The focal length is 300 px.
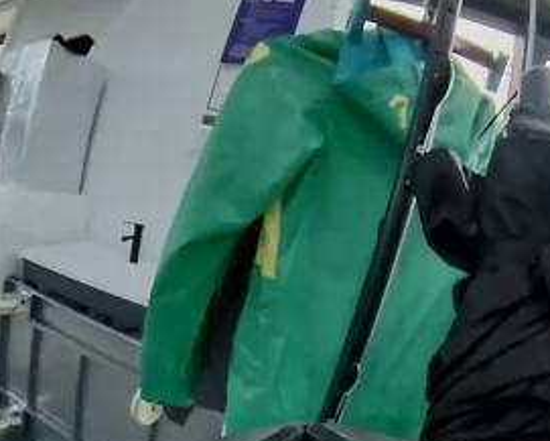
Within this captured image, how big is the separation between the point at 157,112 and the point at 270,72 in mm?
1200

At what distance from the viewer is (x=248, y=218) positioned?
1.209 ft

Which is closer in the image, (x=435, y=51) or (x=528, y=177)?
(x=528, y=177)

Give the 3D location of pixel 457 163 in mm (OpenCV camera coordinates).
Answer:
(99, -34, 154)

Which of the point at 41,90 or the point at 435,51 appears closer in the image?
the point at 435,51

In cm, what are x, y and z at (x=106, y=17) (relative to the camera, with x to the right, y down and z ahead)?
(-97.2, -121.0, 156.9)

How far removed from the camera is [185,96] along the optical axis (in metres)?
1.393

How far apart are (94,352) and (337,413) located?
1.007 metres

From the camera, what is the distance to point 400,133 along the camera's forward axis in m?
0.368

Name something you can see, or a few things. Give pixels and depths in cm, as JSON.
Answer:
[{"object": "umbrella", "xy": [532, 285], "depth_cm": 9.6}, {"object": "rack", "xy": [400, 204], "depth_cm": 28.4}]

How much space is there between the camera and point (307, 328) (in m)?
0.397

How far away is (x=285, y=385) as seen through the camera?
1.254 ft

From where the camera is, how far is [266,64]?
41.9 cm

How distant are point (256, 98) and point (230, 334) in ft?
1.107

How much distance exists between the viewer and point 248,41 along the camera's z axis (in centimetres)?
132.1

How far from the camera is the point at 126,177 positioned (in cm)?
145.2

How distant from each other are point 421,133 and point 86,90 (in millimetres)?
1708

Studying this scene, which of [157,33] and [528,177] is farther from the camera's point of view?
[157,33]
